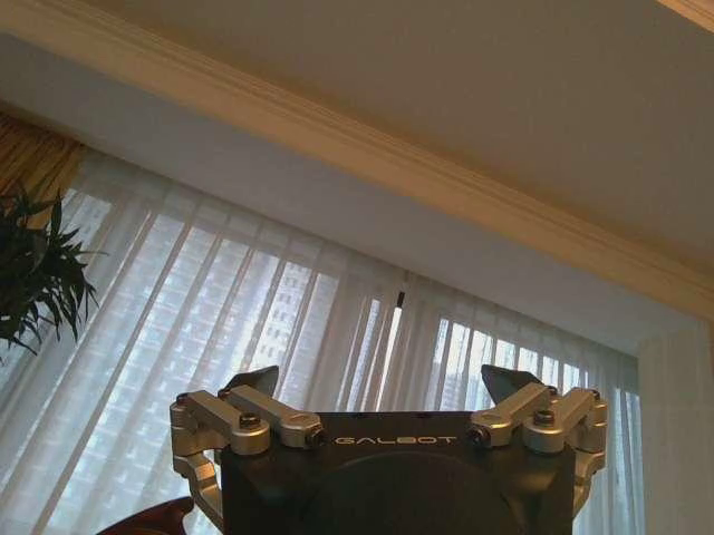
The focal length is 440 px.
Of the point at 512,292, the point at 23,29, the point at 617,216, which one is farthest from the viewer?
the point at 512,292

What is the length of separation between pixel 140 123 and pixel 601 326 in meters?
2.594

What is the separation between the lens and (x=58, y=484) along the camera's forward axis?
6.095 feet

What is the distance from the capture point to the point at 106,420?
2.000m

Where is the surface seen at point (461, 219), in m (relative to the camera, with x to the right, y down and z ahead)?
(0.449, -0.230, 1.897)

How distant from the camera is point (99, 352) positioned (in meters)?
2.092

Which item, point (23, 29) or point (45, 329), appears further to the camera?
point (45, 329)

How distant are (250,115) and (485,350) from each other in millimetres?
1949

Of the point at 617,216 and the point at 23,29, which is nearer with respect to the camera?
the point at 23,29

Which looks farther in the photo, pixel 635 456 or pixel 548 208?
pixel 635 456

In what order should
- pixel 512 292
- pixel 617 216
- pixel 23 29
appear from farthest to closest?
pixel 512 292 > pixel 617 216 > pixel 23 29

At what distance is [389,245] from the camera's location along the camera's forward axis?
2.306 metres

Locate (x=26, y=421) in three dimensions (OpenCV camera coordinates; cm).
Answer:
(-146.3, 66.5, 191.9)

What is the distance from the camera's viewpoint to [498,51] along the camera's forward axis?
55.54 inches

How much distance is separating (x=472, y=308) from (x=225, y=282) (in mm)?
1538

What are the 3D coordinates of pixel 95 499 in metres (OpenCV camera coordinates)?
(-1.137, 0.992, 1.883)

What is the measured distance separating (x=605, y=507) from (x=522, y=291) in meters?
1.470

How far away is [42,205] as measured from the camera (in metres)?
1.496

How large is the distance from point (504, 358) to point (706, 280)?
112.8cm

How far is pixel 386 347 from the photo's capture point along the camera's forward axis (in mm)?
2569

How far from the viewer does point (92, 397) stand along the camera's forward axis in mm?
2016

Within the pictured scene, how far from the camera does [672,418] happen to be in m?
2.152

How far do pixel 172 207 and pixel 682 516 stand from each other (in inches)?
115.86
